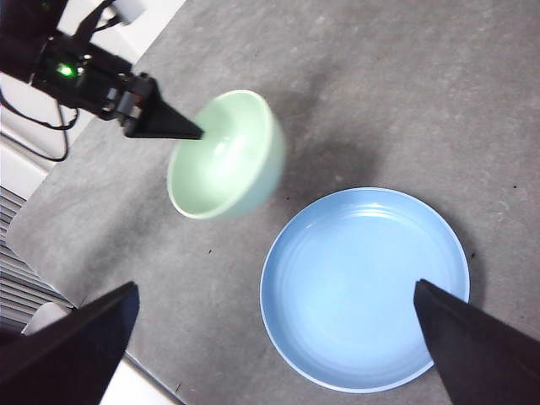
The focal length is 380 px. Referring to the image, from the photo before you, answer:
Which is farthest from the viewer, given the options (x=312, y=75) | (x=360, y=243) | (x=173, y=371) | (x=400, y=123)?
(x=312, y=75)

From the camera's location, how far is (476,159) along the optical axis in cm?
39.4

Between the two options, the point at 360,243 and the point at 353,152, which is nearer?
the point at 360,243

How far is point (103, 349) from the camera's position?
0.333 feet

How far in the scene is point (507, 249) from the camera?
1.117 ft

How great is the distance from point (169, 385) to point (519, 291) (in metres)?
0.36

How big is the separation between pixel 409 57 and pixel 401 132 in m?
0.12

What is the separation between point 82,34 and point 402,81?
0.37 metres

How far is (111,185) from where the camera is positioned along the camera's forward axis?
0.65 metres

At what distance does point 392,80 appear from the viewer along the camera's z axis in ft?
1.63

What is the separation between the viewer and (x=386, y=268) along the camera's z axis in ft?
1.23

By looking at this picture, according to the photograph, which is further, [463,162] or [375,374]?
[463,162]

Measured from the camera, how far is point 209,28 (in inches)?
30.86

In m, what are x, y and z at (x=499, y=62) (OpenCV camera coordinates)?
(0.257, -0.162, 0.442)

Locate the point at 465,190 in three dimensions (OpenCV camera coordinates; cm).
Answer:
(18.9, -1.1, 38.4)

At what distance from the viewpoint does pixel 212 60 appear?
0.72 m

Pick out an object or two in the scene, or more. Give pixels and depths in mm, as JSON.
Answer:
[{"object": "bowl", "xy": [224, 155], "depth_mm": 432}, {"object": "plate", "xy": [364, 288], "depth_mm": 373}]

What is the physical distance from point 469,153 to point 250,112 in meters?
0.23
